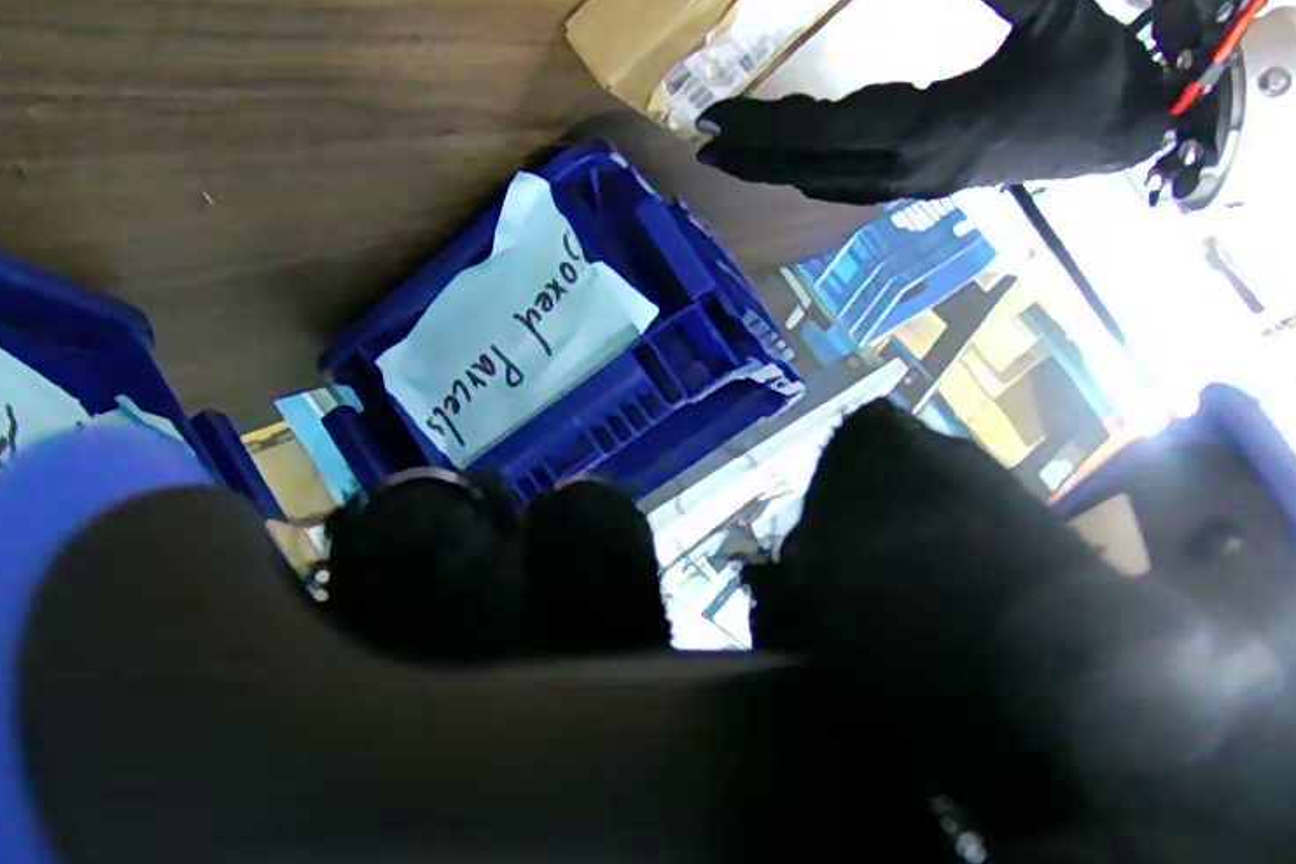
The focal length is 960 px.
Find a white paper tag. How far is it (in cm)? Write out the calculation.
Position in the image: (536, 317)
Edges: (402, 410), (583, 253)
Size in the image = sqrt((583 - 402)^2 + (410 - 253)^2) = 240 px
Physical size: about 12.6 cm
Depth = focal length * physical size / size in the image = 960 * 12.6 / 240 = 50.4 cm
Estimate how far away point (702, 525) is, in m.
0.830
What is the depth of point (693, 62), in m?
0.415
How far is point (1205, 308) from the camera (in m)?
2.918
